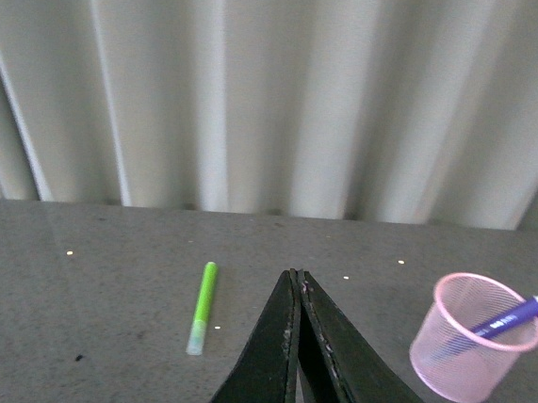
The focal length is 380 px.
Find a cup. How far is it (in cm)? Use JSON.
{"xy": [460, 364], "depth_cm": 34.2}
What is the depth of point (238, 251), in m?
0.539
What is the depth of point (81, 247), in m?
0.532
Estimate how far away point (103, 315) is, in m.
0.433
